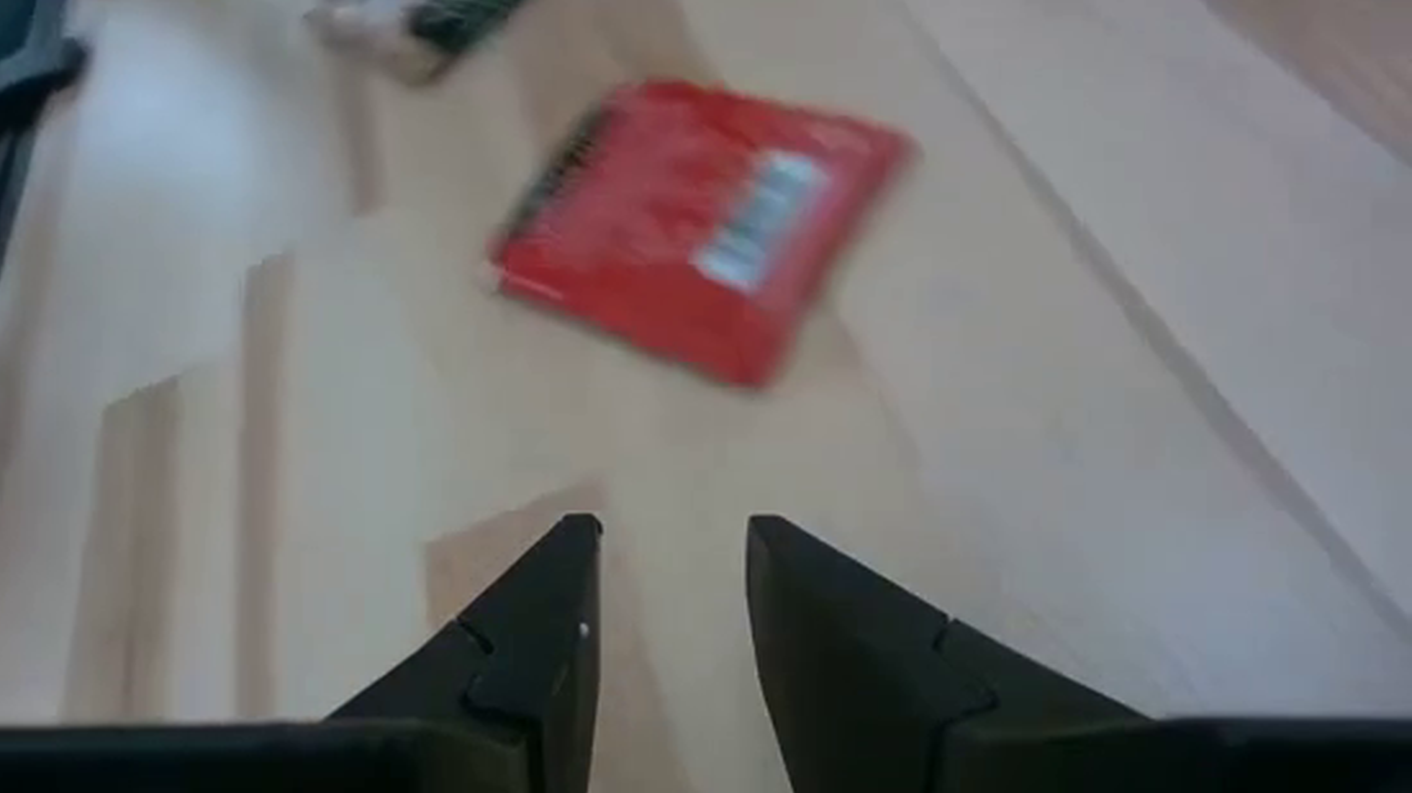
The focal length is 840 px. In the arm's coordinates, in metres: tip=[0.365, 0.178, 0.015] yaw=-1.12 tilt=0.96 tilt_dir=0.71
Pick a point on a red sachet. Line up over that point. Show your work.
Red sachet: at (699, 198)
Spot straight below the gripper: (725, 613)
Error right in the image ≈ 0.003 m
Error up in the image ≈ 0.084 m
Image right, in the arm's axes = (cos(yaw), sin(yaw)) = (cos(-1.12), sin(-1.12)) = (0.436, -0.900)
Image up, in the arm's axes = (-sin(yaw), cos(yaw)) = (0.900, 0.436)
Move = error right · image right + error up · image up = 0.003 · (0.436, -0.900) + 0.084 · (0.900, 0.436) = (0.077, 0.034) m
New position = tip + move = (0.365, 0.178) + (0.077, 0.034) = (0.442, 0.212) m
Length of the move = √(0.077² + 0.034²) = 0.084 m
Already lined up (within 0.02 m)? 0.084 ≥ 0.02, so no
